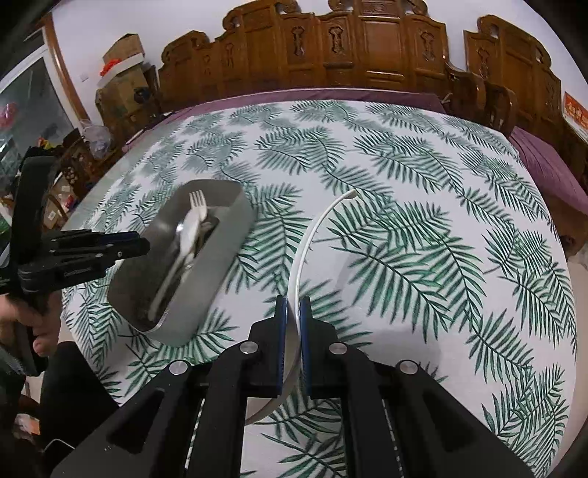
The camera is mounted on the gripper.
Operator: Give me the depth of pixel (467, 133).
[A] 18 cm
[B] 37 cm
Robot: B
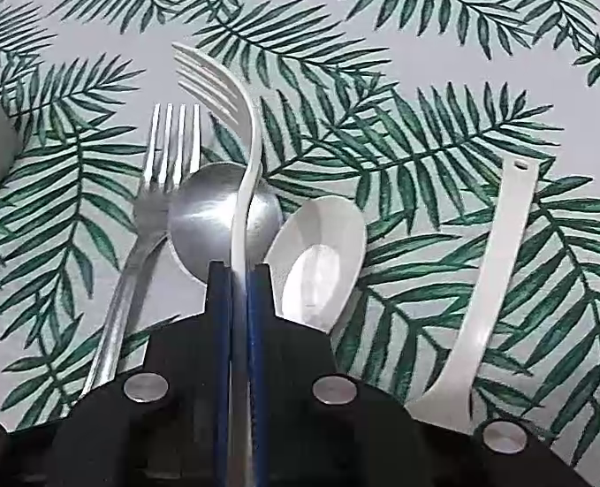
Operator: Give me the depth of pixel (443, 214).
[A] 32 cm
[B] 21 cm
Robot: B
